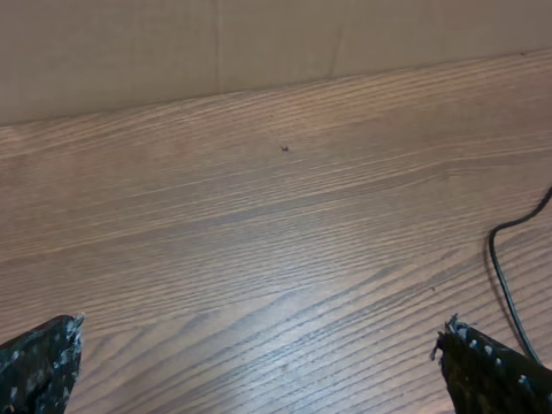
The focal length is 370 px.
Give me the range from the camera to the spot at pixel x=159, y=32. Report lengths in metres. Roughly 0.369 m
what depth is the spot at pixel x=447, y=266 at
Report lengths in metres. Roughly 0.372 m
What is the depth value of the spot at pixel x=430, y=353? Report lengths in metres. Roughly 0.329 m
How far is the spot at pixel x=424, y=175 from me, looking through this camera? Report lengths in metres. Roughly 0.425 m
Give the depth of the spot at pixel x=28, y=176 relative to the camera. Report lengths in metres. Roughly 0.377 m
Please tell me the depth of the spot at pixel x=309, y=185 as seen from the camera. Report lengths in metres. Roughly 0.403 m
